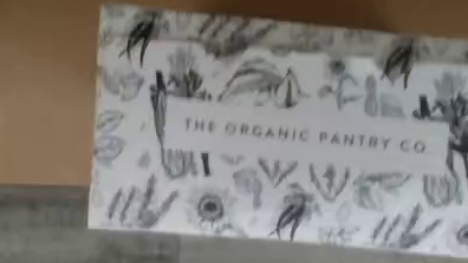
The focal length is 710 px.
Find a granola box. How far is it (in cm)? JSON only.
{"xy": [242, 127], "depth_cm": 19.6}
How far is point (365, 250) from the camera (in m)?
0.45
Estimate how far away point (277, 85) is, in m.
0.19
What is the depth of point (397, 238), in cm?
19.7
